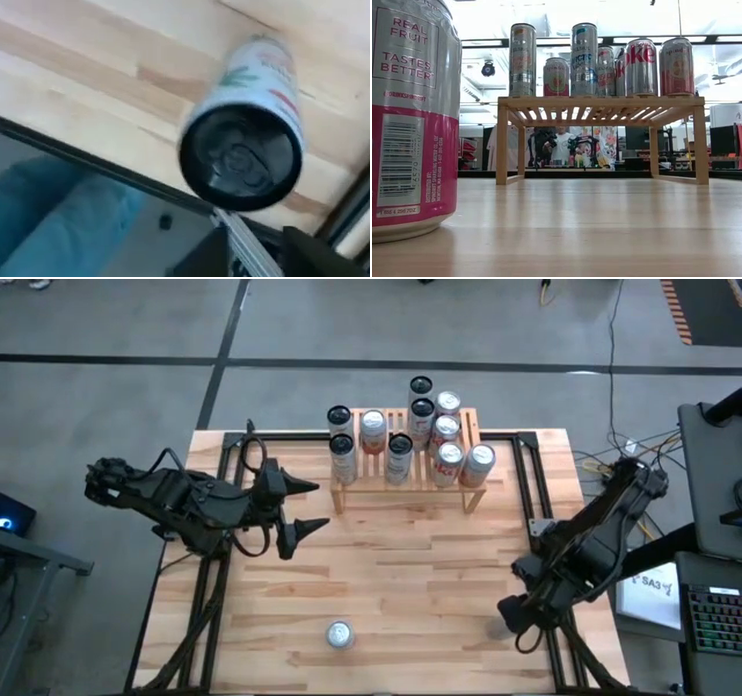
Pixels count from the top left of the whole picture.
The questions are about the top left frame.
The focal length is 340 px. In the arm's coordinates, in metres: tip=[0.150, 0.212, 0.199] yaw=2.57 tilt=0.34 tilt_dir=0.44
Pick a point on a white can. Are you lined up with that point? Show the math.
White can: at (243, 131)
Spot straight below the gripper: (276, 160)
Offset right in the picture ≈ -0.015 m
Offset up in the picture ≈ 0.012 m
Picture right, in the arm's axes = (cos(yaw), sin(yaw)) = (cos(2.57), sin(2.57)) = (-0.841, 0.541)
Picture up, in the arm's axes = (-sin(yaw), cos(yaw)) = (-0.541, -0.841)
Move = offset right * picture right + offset up * picture up = -0.015 * (-0.841, 0.541) + 0.012 * (-0.541, -0.841) = (0.006, -0.018) m
Target = tip + move = (0.150, 0.212) + (0.006, -0.018) = (0.156, 0.194) m
Distance to move = sqrt(0.006^2 + (-0.018)^2) = 0.019 m
Lined up (within 0.02 m)? 0.019 < 0.02, so yes
